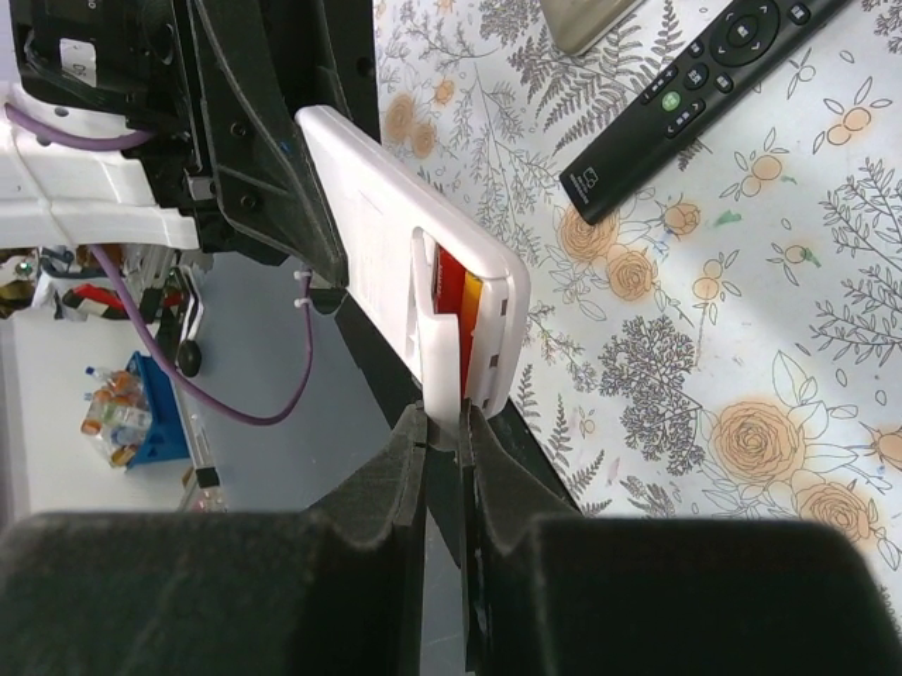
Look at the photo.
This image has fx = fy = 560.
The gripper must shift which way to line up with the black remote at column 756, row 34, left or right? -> right
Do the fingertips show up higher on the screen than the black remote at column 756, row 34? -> no
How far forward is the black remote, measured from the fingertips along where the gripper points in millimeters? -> 183
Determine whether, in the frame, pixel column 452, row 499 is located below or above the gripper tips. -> below
